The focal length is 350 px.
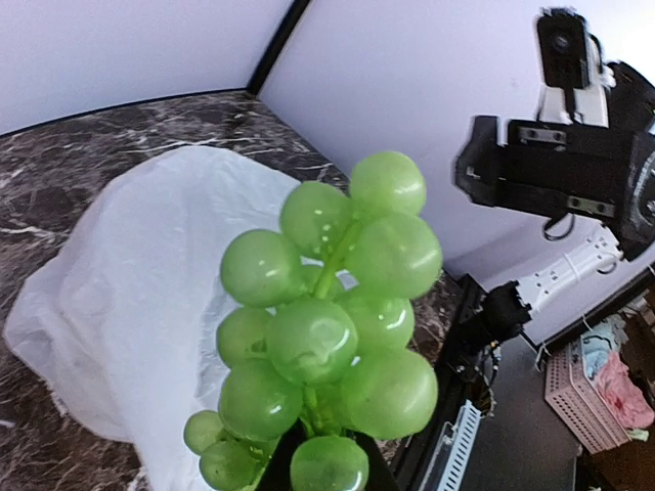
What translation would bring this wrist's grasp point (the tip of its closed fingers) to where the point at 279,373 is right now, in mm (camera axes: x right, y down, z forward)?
(-12, -24, -13)

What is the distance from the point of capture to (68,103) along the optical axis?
18.03 inches

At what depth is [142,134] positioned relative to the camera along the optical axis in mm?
521

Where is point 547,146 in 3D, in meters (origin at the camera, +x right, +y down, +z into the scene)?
(0.158, -0.069, 0.201)

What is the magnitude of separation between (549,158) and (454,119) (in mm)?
522

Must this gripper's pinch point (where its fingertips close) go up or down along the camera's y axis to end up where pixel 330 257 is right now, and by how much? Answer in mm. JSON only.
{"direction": "up", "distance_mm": 51}

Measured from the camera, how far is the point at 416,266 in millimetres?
83

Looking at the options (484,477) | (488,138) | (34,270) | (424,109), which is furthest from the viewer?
(424,109)

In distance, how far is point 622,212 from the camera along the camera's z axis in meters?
0.169

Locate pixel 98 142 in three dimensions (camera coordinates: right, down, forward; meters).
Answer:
(-0.343, -0.162, 0.458)

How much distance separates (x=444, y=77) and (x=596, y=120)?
1.698 ft

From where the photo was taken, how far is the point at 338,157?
843 millimetres

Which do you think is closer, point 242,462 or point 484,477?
point 242,462

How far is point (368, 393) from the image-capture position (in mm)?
73

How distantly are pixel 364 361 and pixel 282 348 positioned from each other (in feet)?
0.063

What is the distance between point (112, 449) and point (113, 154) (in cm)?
41.0

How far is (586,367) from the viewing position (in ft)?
1.902

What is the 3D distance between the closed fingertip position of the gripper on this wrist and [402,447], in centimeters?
38.9

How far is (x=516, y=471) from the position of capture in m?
0.464

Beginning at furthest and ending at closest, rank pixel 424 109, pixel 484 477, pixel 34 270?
pixel 424 109 > pixel 484 477 > pixel 34 270

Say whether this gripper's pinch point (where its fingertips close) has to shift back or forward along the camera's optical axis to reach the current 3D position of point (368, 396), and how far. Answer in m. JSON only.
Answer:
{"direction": "back", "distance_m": 0.020}

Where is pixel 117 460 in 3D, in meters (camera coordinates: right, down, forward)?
(-0.183, 0.194, 0.241)

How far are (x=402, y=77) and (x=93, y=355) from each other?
73.8 centimetres

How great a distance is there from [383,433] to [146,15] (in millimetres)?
654

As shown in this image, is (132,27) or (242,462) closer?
(242,462)

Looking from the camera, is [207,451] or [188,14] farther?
[188,14]

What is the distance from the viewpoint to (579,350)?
0.630 metres
